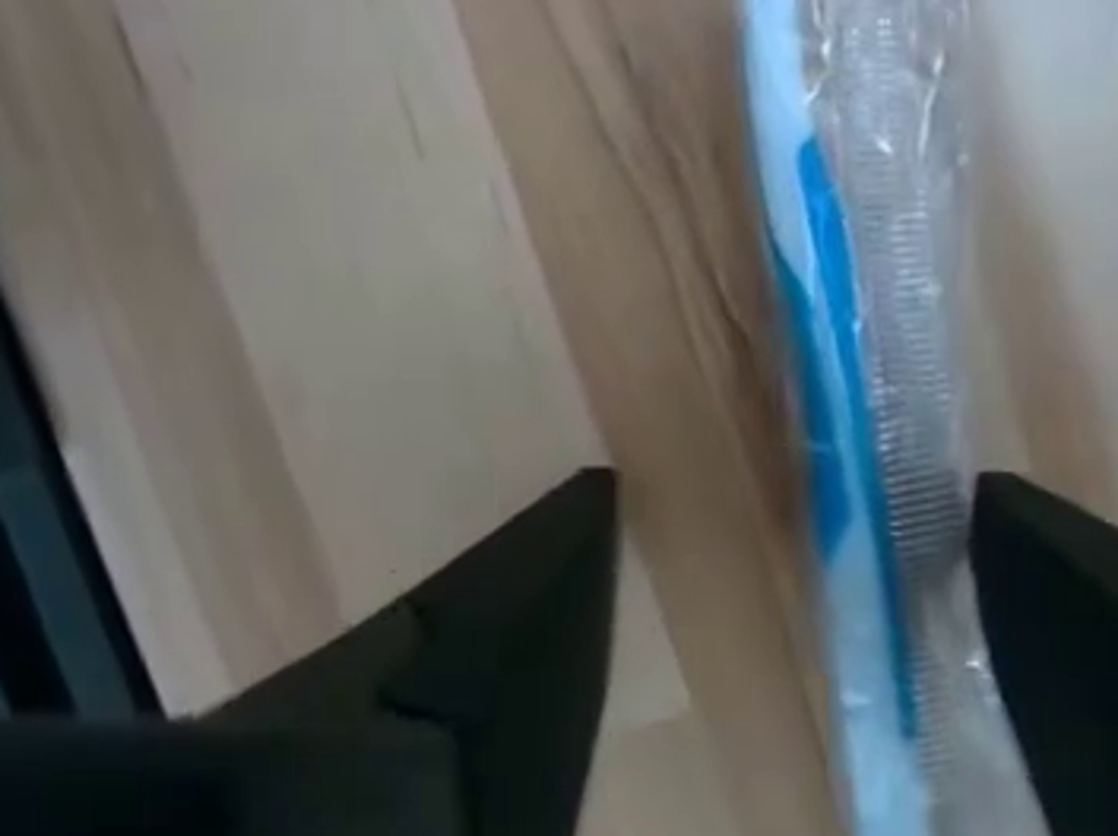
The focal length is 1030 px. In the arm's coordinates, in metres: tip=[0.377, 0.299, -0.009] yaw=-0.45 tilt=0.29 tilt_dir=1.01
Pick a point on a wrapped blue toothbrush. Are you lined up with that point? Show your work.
Wrapped blue toothbrush: at (844, 302)
Going straight down, the gripper lands at: (799, 512)
Error right in the image ~ 0.003 m
Error up in the image ~ 0.023 m
Image right, in the arm's axes = (cos(yaw), sin(yaw)) = (cos(-0.45), sin(-0.45)) = (0.900, -0.435)
Image up, in the arm's axes = (-sin(yaw), cos(yaw)) = (0.435, 0.900)
Move = error right * image right + error up * image up = 0.003 * (0.900, -0.435) + 0.023 * (0.435, 0.900) = (0.013, 0.019) m
Goal = tip + move = (0.377, 0.299) + (0.013, 0.019) = (0.390, 0.318) m
Length of the move = sqrt(0.013**2 + 0.019**2) = 0.023 m
Lined up (within 0.02 m)? 0.023 >= 0.02, so no
